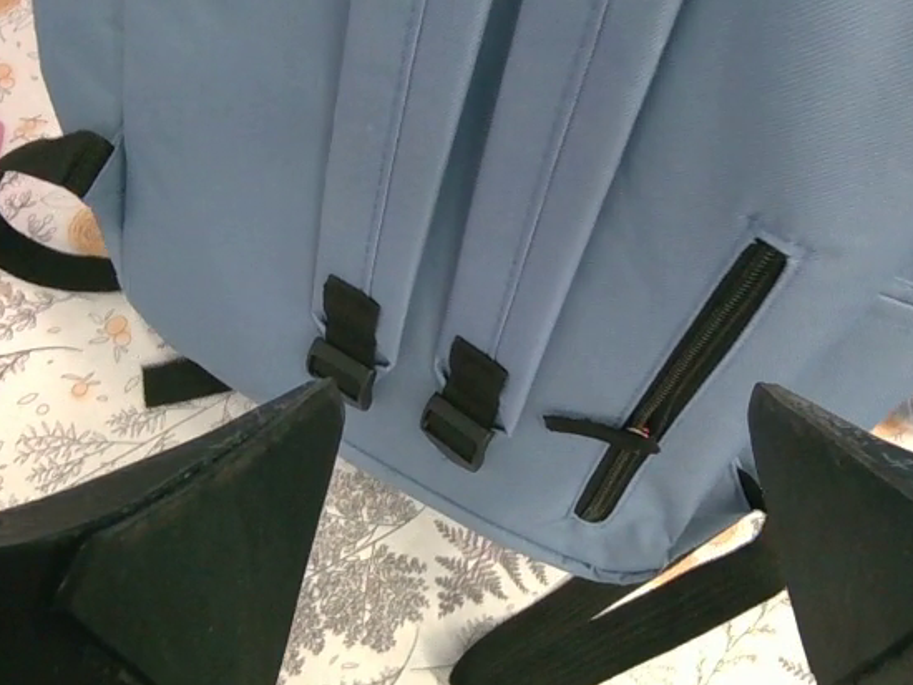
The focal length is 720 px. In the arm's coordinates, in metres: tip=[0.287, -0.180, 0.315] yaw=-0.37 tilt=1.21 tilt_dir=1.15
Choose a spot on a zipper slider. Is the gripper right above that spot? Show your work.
Zipper slider: at (628, 438)
Where the gripper would land: (476, 500)
Offset right in the picture ≈ 0.047 m
Offset up in the picture ≈ 0.010 m
Picture right, in the arm's axes = (cos(yaw), sin(yaw)) = (cos(-0.37), sin(-0.37)) = (0.932, -0.362)
Picture up, in the arm's axes = (-sin(yaw), cos(yaw)) = (0.362, 0.932)
Move = offset right · picture right + offset up · picture up = 0.047 · (0.932, -0.362) + 0.010 · (0.362, 0.932) = (0.047, -0.008) m
New position = tip + move = (0.287, -0.180) + (0.047, -0.008) = (0.334, -0.188) m
Distance to move = √(0.047² + (-0.008)²) = 0.048 m
Lined up (within 0.02 m)? 0.048 ≥ 0.02, so no
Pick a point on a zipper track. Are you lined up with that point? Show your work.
Zipper track: at (746, 286)
Where the gripper would land: (476, 500)
Offset right in the picture ≈ 0.068 m
Offset up in the picture ≈ 0.044 m
Picture right, in the arm's axes = (cos(yaw), sin(yaw)) = (cos(-0.37), sin(-0.37)) = (0.932, -0.362)
Picture up, in the arm's axes = (-sin(yaw), cos(yaw)) = (0.362, 0.932)
Move = offset right · picture right + offset up · picture up = 0.068 · (0.932, -0.362) + 0.044 · (0.362, 0.932) = (0.079, 0.016) m
New position = tip + move = (0.287, -0.180) + (0.079, 0.016) = (0.366, -0.164) m
Distance to move = √(0.079² + 0.016²) = 0.081 m
Lined up (within 0.02 m)? 0.081 ≥ 0.02, so no
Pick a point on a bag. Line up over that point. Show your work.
Bag: at (575, 165)
Where the gripper would land: (476, 500)
Offset right in the picture ≈ 0.015 m
Offset up in the picture ≈ 0.075 m
Picture right, in the arm's axes = (cos(yaw), sin(yaw)) = (cos(-0.37), sin(-0.37)) = (0.932, -0.362)
Picture up, in the arm's axes = (-sin(yaw), cos(yaw)) = (0.362, 0.932)
Move = offset right · picture right + offset up · picture up = 0.015 · (0.932, -0.362) + 0.075 · (0.362, 0.932) = (0.041, 0.064) m
New position = tip + move = (0.287, -0.180) + (0.041, 0.064) = (0.328, -0.116) m
Distance to move = √(0.041² + 0.064²) = 0.076 m
Lined up to begin with (within 0.02 m)? 0.076 ≥ 0.02, so no
